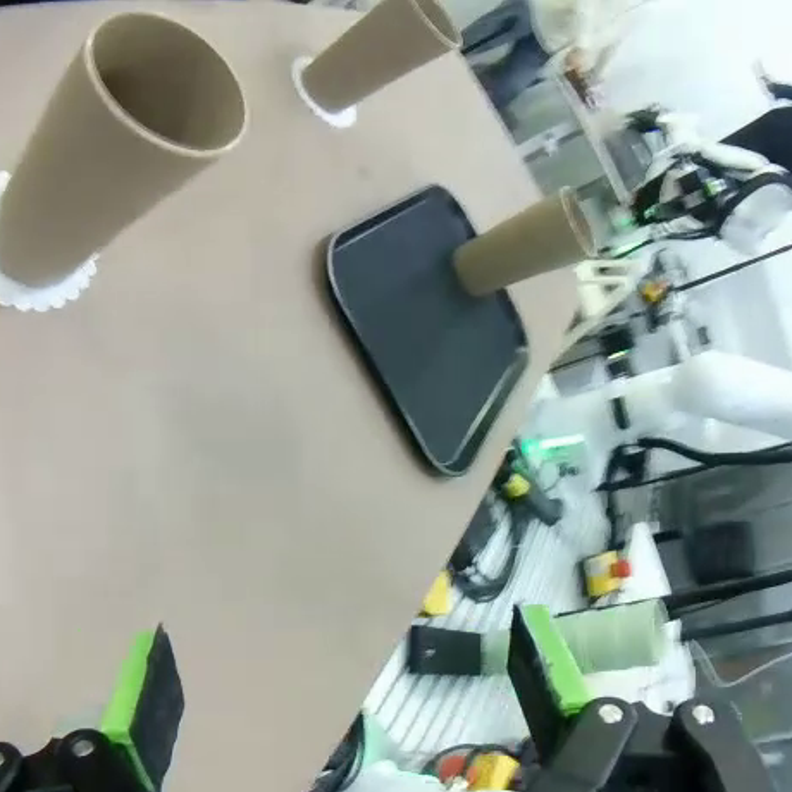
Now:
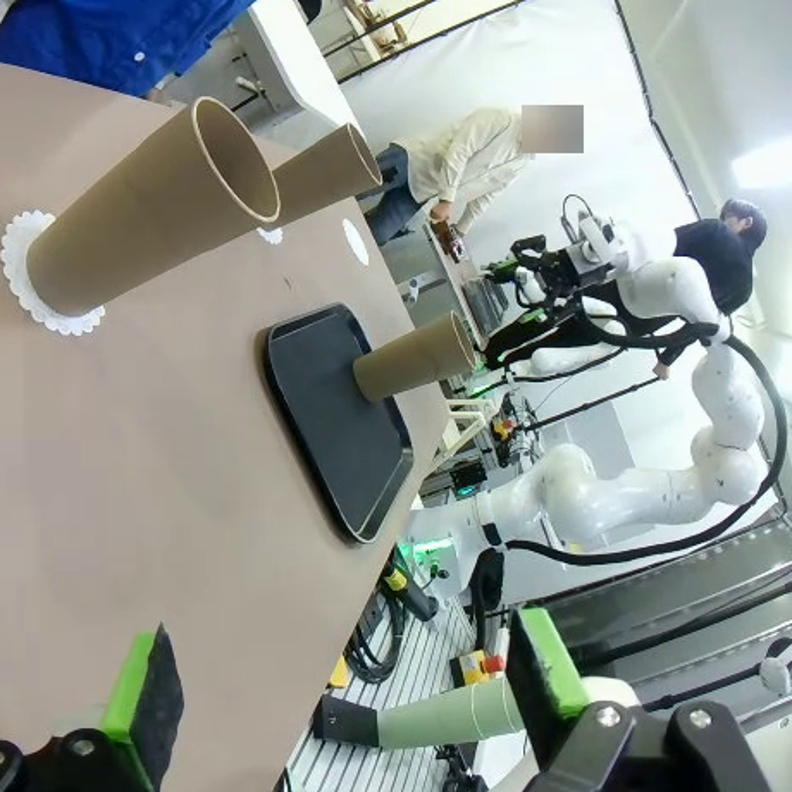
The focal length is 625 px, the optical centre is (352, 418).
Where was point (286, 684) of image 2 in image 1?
[340, 659]
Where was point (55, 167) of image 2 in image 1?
[28, 107]
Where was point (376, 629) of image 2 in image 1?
[490, 542]
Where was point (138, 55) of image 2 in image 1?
out of view
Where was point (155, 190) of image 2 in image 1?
[66, 147]
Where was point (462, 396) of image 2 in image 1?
[606, 257]
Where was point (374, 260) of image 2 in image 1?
[488, 123]
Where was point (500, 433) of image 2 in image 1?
[649, 295]
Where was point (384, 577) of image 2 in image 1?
[500, 485]
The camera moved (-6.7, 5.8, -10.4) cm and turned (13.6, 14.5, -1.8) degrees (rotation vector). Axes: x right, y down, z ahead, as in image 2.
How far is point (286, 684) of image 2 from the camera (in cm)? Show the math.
In image 1: (340, 659)
Lens distortion: too large to triangulate
Depth by eye: about 47.3 cm
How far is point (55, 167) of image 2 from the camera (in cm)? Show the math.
In image 1: (28, 107)
Lens distortion: too large to triangulate
Depth by eye: about 42.7 cm
